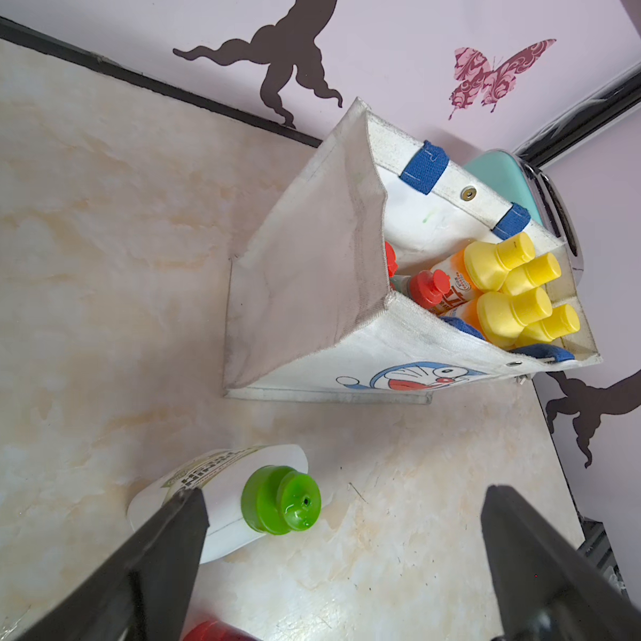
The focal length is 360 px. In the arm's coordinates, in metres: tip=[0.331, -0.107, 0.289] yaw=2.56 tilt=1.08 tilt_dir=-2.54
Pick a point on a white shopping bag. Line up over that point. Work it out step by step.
White shopping bag: pixel (328, 337)
Where the gripper would land: (146, 512)
Gap right in the picture ≈ 0.061 m
Gap up in the picture ≈ 0.097 m
Picture right, in the arm's axes = (cos(yaw), sin(yaw)) = (cos(2.56), sin(2.56)) = (-0.836, 0.549)
Picture up, in the arm's axes = (-sin(yaw), cos(yaw)) = (-0.549, -0.836)
Move = gap right · picture right + gap up · picture up = 0.061 · (-0.836, 0.549) + 0.097 · (-0.549, -0.836) = (-0.104, -0.048) m
New position = tip + move = (0.331, -0.107) + (-0.104, -0.048) = (0.227, -0.155) m
Length of the move = √((-0.104)² + (-0.048)²) = 0.115 m
Already lined up (within 0.02 m)? 0.115 ≥ 0.02, so no
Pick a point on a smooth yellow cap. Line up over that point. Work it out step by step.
Smooth yellow cap: pixel (489, 259)
Where the gripper would land: (146, 512)
Gap right in the picture ≈ 0.231 m
Gap up in the picture ≈ 0.208 m
Picture right, in the arm's axes = (cos(yaw), sin(yaw)) = (cos(2.56), sin(2.56)) = (-0.836, 0.549)
Picture up, in the arm's axes = (-sin(yaw), cos(yaw)) = (-0.549, -0.836)
Move = gap right · picture right + gap up · picture up = 0.231 · (-0.836, 0.549) + 0.208 · (-0.549, -0.836) = (-0.307, -0.047) m
New position = tip + move = (0.331, -0.107) + (-0.307, -0.047) = (0.024, -0.154) m
Length of the move = √((-0.307)² + (-0.047)²) = 0.311 m
Already lined up (within 0.02 m)? 0.311 ≥ 0.02, so no
